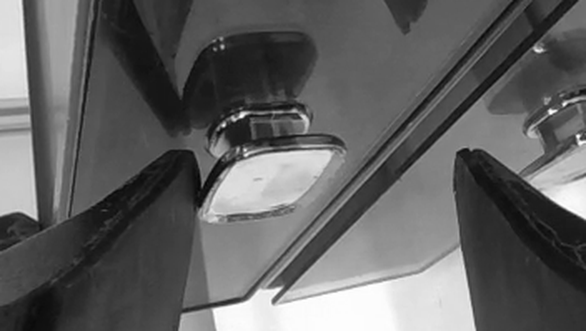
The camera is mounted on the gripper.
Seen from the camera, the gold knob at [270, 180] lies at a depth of 0.15 m.
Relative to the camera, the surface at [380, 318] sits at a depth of 0.39 m.
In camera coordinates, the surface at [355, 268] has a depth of 0.26 m.
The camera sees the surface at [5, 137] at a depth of 0.75 m.
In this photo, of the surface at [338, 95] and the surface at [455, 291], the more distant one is the surface at [455, 291].
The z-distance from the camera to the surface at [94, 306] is 0.09 m.
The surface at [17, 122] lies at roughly 0.74 m from the camera.
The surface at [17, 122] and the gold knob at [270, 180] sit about 0.66 m from each other.
